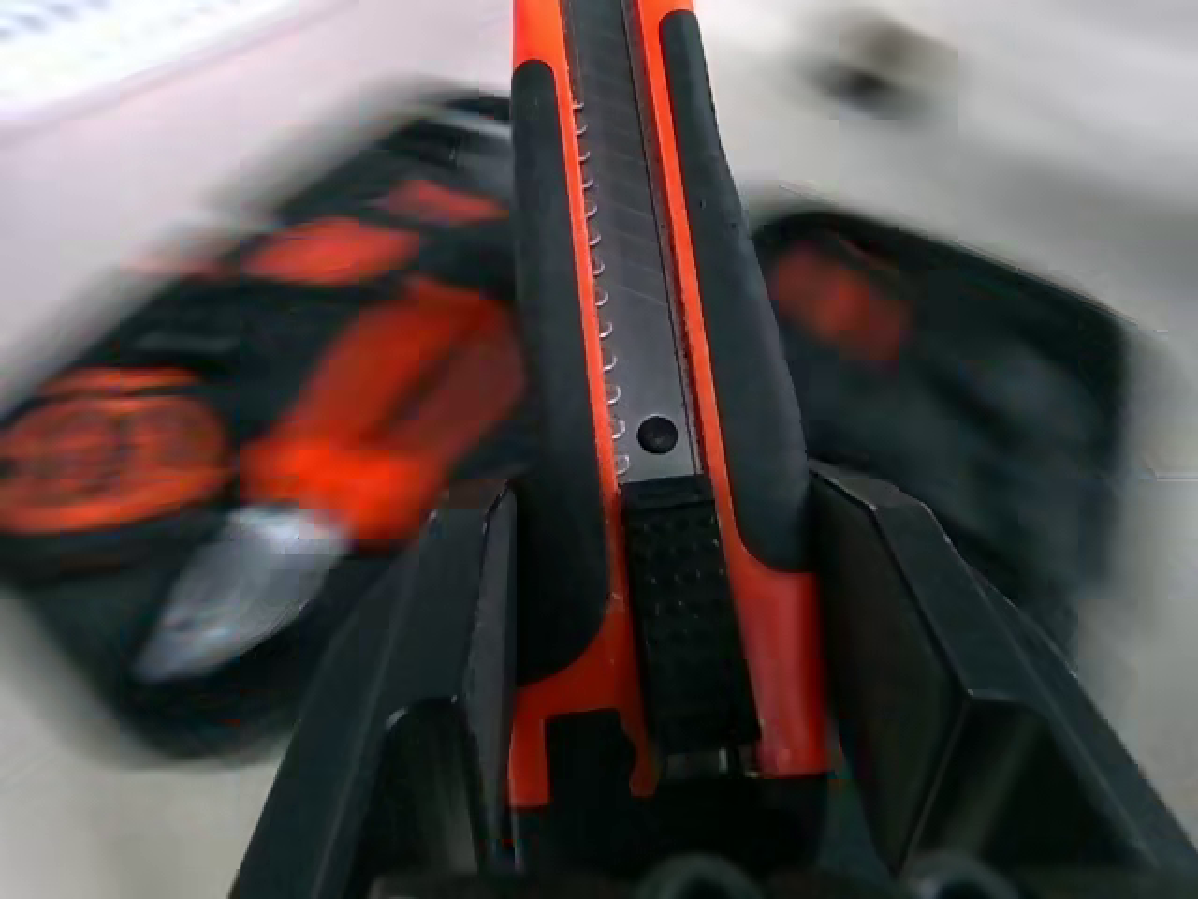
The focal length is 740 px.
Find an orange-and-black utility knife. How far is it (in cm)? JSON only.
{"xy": [667, 613], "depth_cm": 8.2}
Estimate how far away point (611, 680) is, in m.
0.08
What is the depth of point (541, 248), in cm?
10.6
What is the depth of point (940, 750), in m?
0.06
